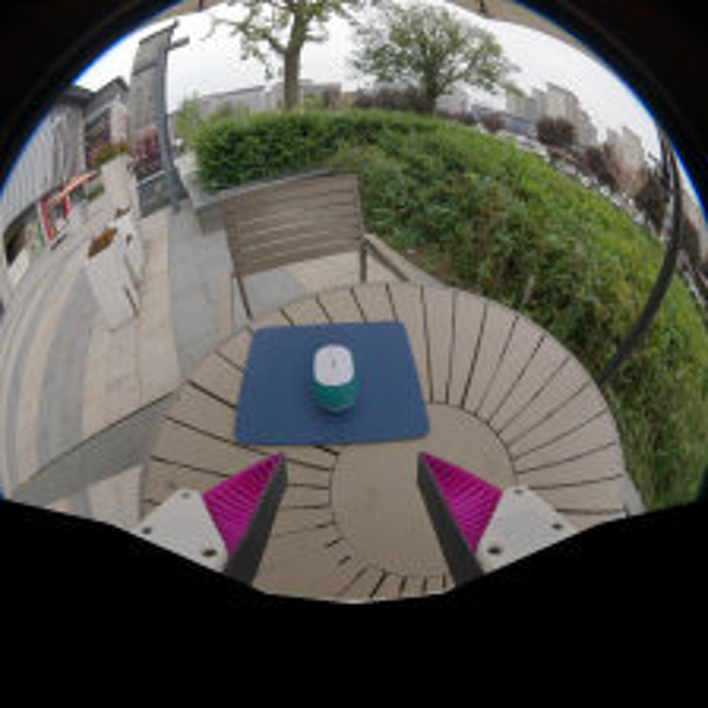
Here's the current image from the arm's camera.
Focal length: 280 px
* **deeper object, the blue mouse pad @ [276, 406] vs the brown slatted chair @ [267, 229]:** The brown slatted chair.
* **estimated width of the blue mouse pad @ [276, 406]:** 25.1 centimetres.
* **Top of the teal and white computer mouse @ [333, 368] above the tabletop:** 4.0 centimetres.
